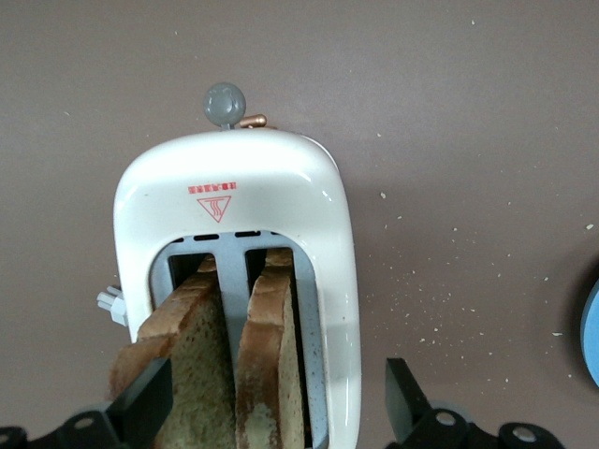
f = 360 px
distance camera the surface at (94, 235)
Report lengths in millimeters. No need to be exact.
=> 356
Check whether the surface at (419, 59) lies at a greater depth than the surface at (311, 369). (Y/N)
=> Y
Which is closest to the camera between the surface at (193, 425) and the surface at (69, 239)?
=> surface at (193, 425)
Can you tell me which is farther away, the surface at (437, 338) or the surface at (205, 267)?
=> surface at (437, 338)
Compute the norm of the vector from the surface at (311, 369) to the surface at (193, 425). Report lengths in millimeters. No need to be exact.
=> 66
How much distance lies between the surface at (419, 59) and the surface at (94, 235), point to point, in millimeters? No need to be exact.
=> 346
